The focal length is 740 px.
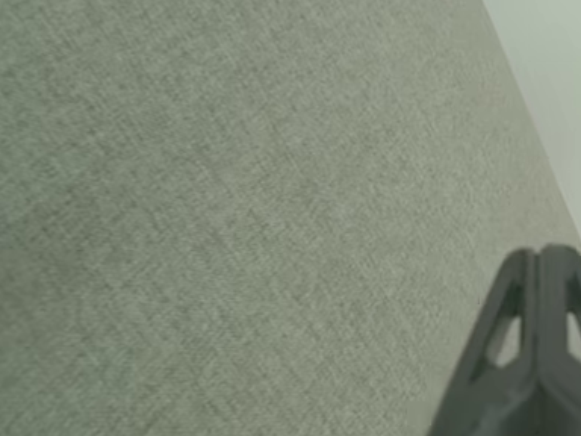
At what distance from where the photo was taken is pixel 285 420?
0.698 ft

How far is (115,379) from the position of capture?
7.08 inches

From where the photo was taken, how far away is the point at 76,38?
0.663ft

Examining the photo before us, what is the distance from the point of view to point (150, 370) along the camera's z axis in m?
0.187

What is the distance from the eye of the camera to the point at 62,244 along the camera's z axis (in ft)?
0.589

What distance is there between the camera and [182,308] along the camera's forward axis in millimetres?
199

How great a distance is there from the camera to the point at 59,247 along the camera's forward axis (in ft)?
0.586

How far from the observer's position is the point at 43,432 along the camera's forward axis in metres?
0.165
